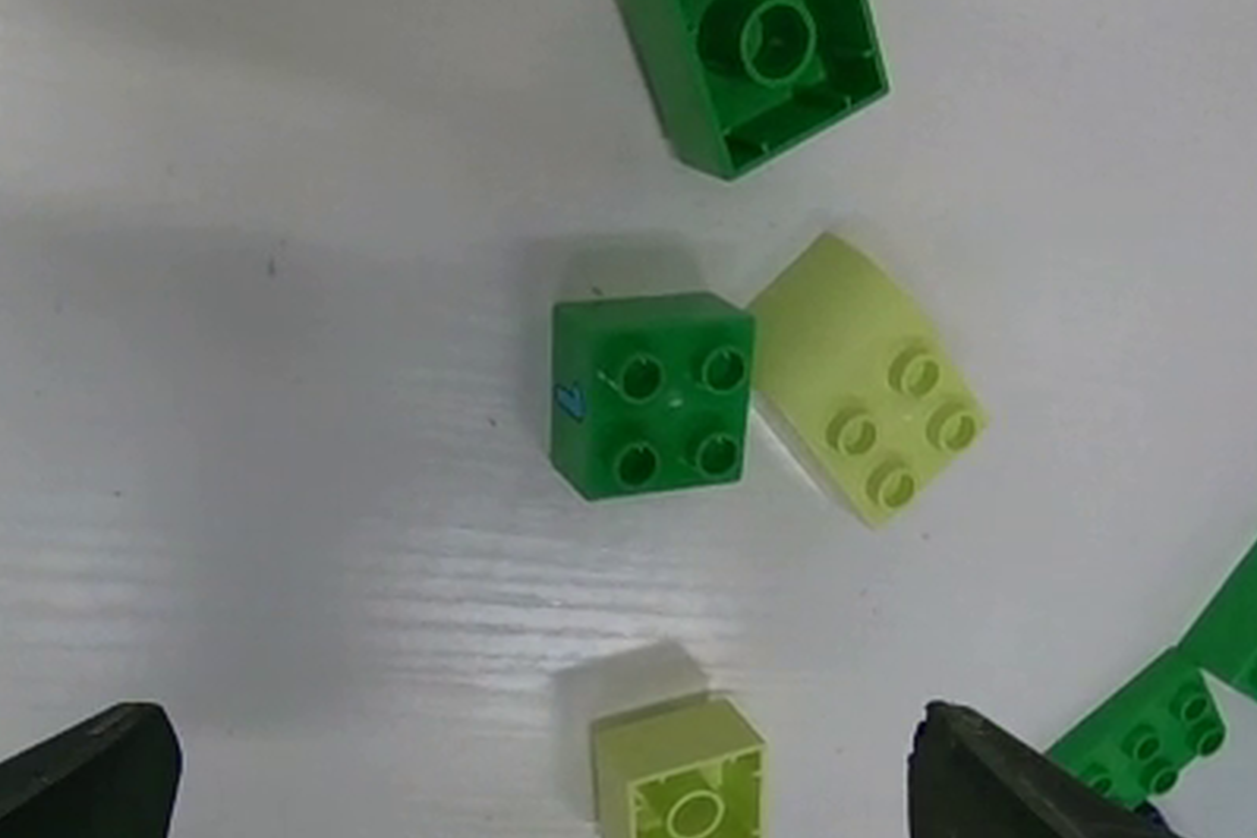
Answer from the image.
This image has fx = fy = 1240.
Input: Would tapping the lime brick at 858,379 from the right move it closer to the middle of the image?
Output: yes
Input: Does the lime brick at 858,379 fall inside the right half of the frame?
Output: yes
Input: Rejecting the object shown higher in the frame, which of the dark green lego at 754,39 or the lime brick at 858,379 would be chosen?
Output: the lime brick
